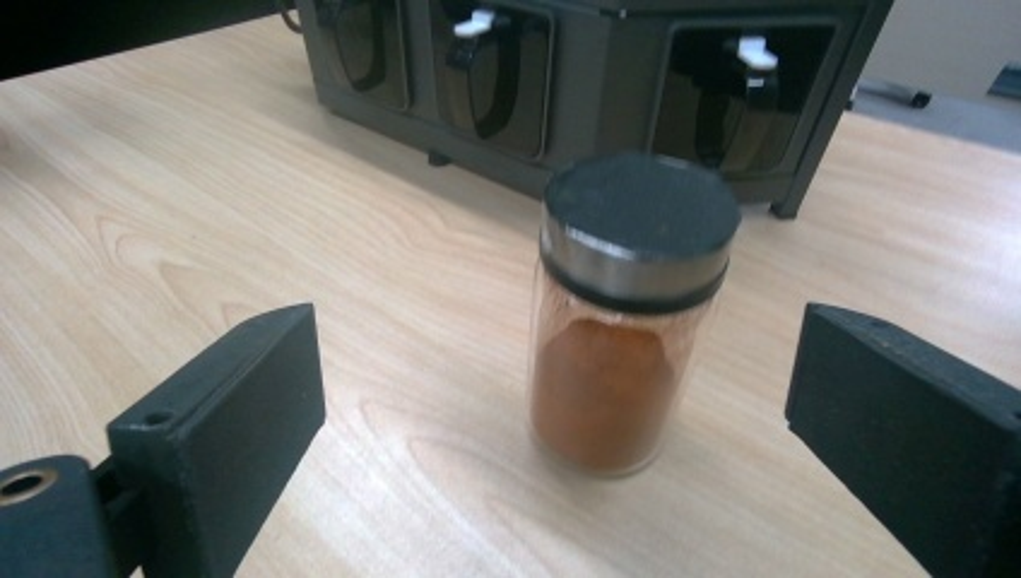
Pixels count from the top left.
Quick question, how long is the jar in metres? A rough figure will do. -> 0.11
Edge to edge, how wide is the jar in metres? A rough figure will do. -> 0.05
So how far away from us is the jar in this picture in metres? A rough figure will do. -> 0.14
